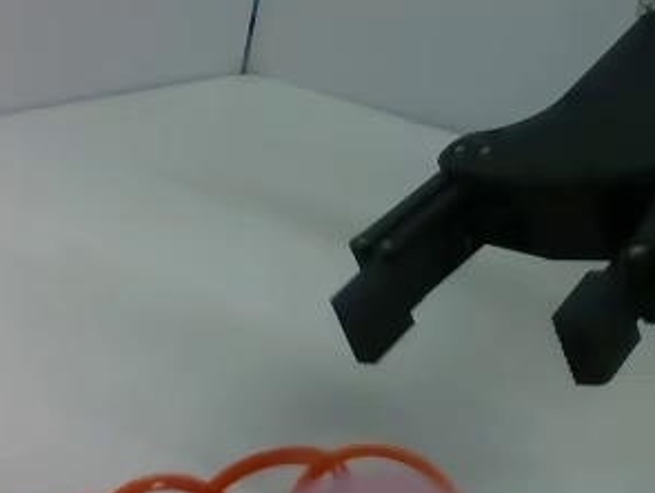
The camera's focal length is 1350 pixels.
1. How much distance separates the camera from the spot at pixel (207, 98)?
A) 775 millimeters
B) 1318 millimeters
C) 3812 millimeters
D) 2242 millimeters
A
2. How much distance separates the camera from the spot at pixel (447, 49)?
A) 410 millimeters
B) 202 millimeters
C) 831 millimeters
D) 1687 millimeters
C
3. How much distance separates the camera from the spot at pixel (232, 192)?
A) 2901 millimeters
B) 6285 millimeters
C) 618 millimeters
D) 1339 millimeters
C
4. How much distance separates the camera from the spot at pixel (63, 489)?
A) 1591 millimeters
B) 750 millimeters
C) 354 millimeters
C
